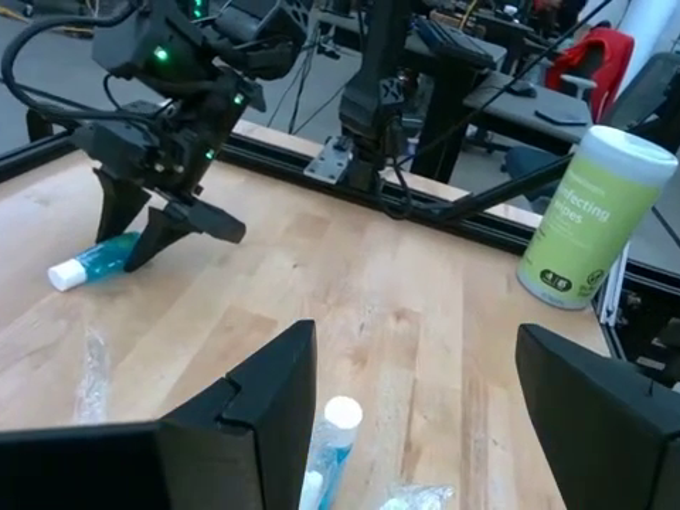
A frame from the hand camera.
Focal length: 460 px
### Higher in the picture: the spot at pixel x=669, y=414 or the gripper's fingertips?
the gripper's fingertips

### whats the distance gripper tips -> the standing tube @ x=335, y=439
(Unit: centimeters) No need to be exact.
19 cm

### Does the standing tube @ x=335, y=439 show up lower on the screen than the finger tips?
yes

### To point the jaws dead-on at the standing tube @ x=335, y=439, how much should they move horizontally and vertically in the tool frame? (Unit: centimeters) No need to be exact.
4 cm to the left; 14 cm down

